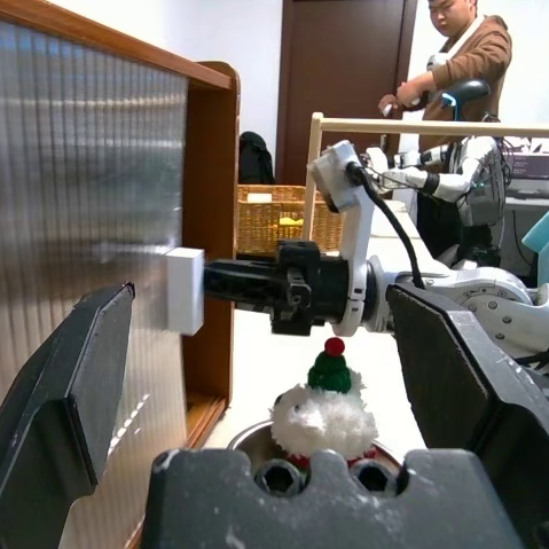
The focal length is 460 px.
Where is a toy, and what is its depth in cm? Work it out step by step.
Position in the image: (320, 414)
Opposite edges: (272, 423), (360, 395)
Size in the image = √((360 − 272)² + (423 − 395)²) = 92 px
Real size ≈ 6.4 cm
Depth = focal length × real size ÷ size in the image = 460 × 6.4 ÷ 92 = 32.0 cm
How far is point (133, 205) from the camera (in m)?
0.24
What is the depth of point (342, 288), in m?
0.32
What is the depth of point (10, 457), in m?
0.06
